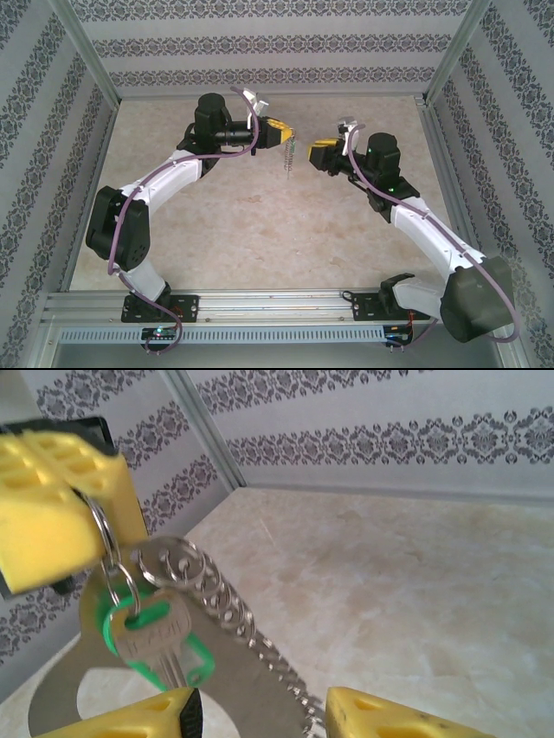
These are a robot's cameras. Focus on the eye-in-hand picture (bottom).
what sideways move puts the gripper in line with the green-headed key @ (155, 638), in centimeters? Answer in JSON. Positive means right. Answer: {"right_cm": -3.7}
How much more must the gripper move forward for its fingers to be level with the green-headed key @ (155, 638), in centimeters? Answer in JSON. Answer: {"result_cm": 3.4}
